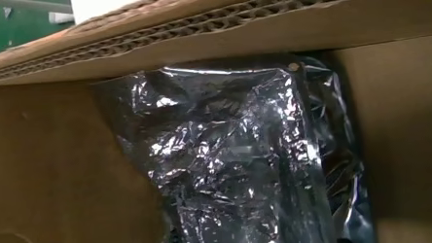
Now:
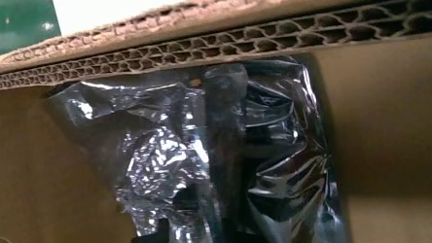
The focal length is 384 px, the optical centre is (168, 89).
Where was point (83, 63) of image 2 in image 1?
[157, 30]
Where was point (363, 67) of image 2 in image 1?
[393, 73]
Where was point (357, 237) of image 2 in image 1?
out of view
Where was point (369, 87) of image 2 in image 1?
[399, 93]
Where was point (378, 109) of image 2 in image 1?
[408, 114]
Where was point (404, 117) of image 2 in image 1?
out of view
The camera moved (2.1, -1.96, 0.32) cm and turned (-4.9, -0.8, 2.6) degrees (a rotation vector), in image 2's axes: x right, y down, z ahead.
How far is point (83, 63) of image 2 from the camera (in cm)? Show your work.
In image 1: (157, 30)
Lens distortion: small
Without the rotation = (157, 30) rotated by (4.9, 0.8, -2.6) degrees = (159, -4)
Disparity in x = 159 - 83 = 76 px
Pixels from centre = 159 - 168 = -9 px
Depth = (focal length * move right - pixels from centre * move ahead) / disparity = (384 * 2.1 - (-9) * 0.32) / 76 = (806.4 - (-2.88)) / 76 = 809.28 / 76 = 10.6 cm
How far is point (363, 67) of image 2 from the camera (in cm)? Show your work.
In image 1: (393, 73)
Lens distortion: small
Without the rotation = (393, 73) rotated by (4.9, 0.8, -2.6) degrees = (400, 29)
Disparity in y = 29 - 67 = -38 px
Pixels from centre = 29 - 89 = -60 px
Depth = (focal length * move down - pixels from centre * move ahead) / disparity = (384 * (-1.96) - (-60) * 0.32) / (-38) = (-752.64 - (-19.2)) / (-38) = -733.44 / (-38) = 19.3 cm
